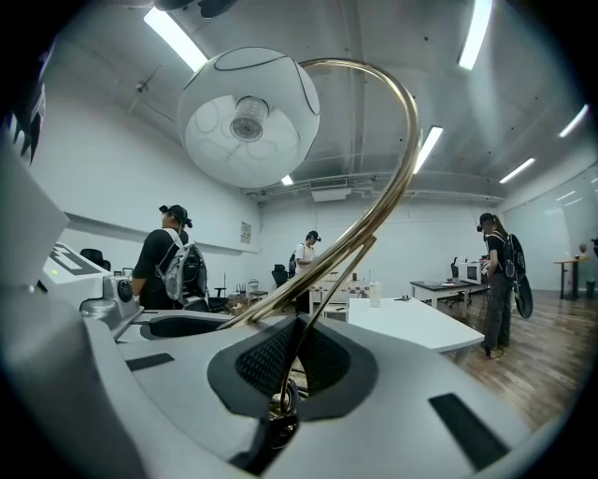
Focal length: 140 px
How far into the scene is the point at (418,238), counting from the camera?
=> approx. 2.99 metres
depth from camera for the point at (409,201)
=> approx. 3.14 metres
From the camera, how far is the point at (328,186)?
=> approx. 3.01 metres
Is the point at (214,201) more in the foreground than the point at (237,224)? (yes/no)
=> yes
